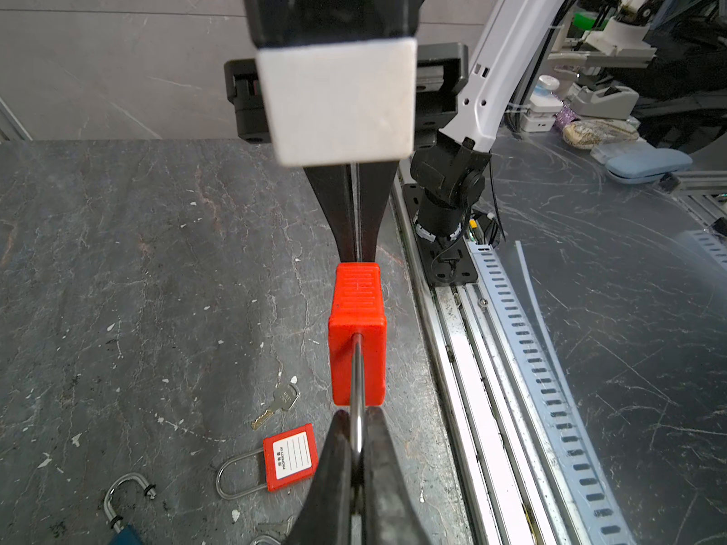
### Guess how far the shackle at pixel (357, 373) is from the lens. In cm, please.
Its depth is about 9.2 centimeters.

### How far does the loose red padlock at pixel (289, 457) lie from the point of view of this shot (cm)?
Its depth is about 27.4 centimeters.

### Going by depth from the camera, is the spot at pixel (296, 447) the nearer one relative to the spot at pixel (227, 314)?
Yes.

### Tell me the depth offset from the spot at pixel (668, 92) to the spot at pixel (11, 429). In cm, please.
-74.6 centimeters.

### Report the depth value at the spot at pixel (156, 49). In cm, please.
It's roughly 53.1 centimeters from the lens.

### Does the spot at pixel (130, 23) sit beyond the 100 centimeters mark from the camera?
No.

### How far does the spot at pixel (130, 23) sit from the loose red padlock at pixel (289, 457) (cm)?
Looks like 68.4 centimeters.

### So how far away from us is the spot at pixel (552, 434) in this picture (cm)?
Close to 31.6 centimeters.

